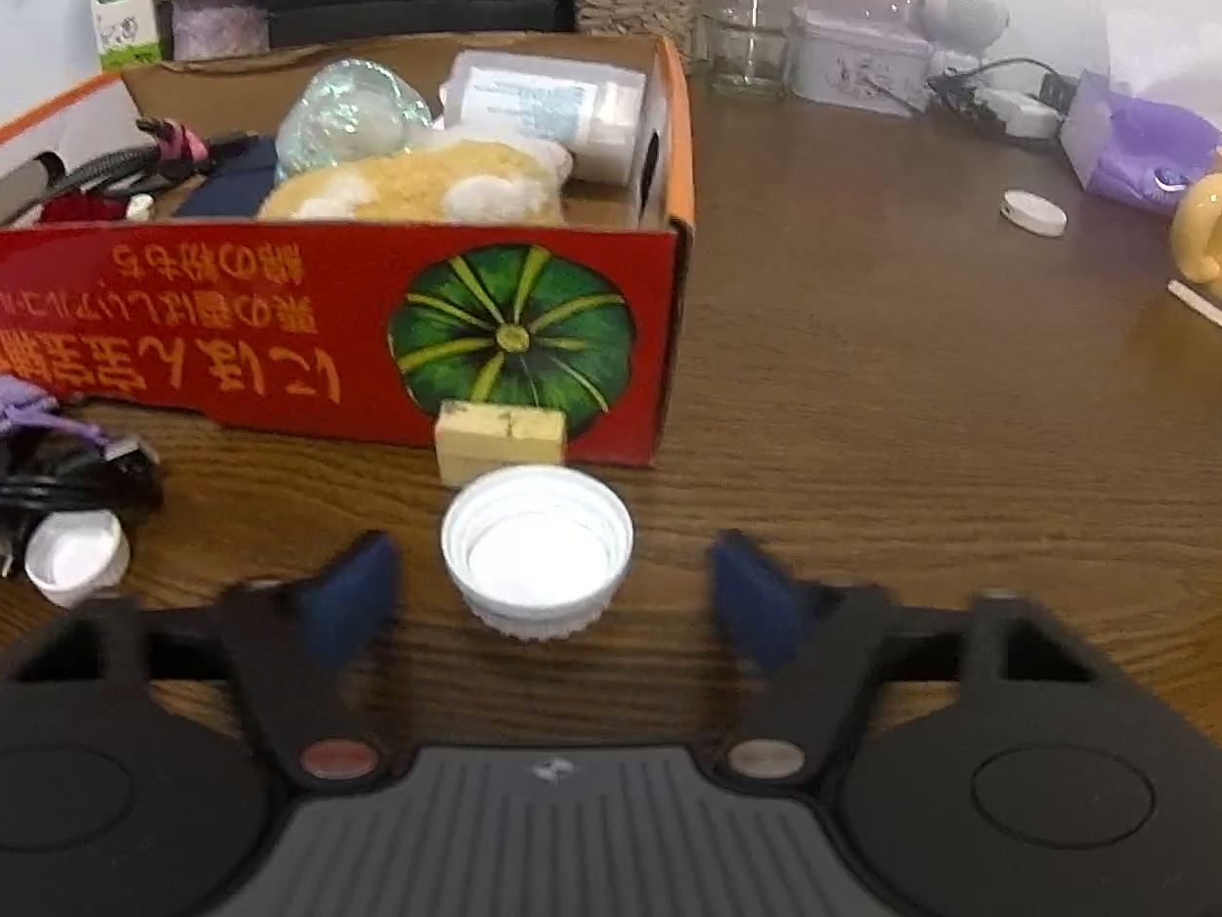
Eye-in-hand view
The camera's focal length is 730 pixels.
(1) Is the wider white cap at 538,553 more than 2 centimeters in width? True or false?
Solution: True.
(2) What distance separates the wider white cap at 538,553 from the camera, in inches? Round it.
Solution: 6 inches.
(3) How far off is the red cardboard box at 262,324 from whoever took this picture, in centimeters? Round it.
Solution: 18 centimeters.
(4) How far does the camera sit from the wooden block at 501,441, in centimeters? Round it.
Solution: 18 centimeters.
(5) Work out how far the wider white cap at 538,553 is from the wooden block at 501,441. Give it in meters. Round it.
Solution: 0.03 meters.
